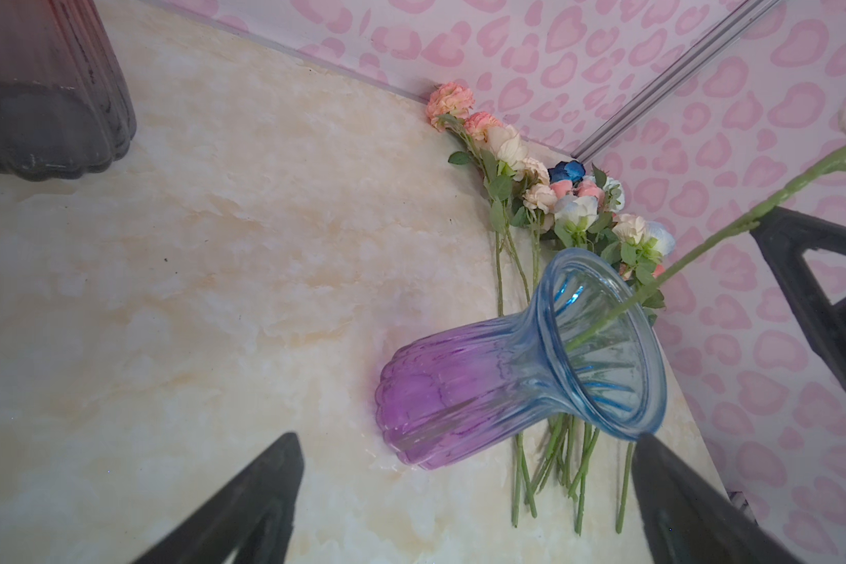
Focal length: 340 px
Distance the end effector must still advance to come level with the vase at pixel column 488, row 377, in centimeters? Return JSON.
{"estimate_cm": 10.5}
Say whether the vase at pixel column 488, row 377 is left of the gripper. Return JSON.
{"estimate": false}
